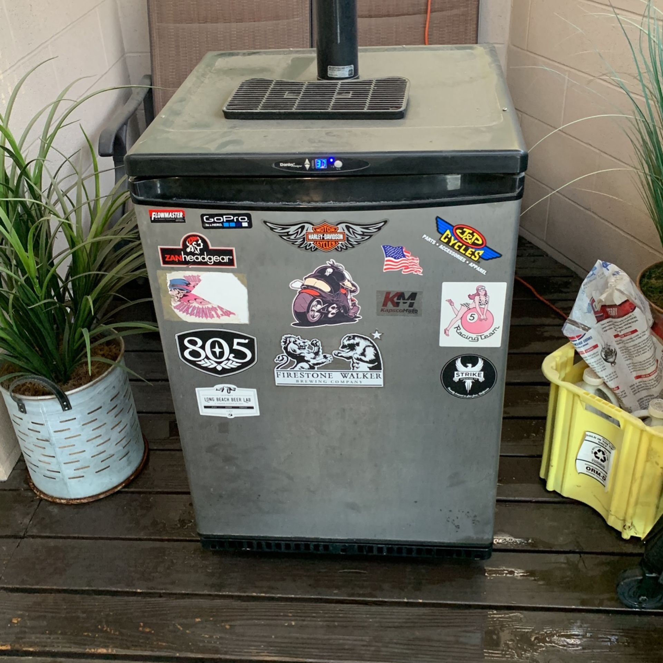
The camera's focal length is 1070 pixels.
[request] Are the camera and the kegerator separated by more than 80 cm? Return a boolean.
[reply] True
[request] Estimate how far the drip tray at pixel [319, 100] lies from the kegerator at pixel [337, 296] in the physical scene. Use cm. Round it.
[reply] 35 cm
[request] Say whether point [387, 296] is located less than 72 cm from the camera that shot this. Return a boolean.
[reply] False
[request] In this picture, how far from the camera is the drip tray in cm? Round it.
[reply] 185 cm
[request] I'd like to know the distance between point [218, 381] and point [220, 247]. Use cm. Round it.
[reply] 27 cm
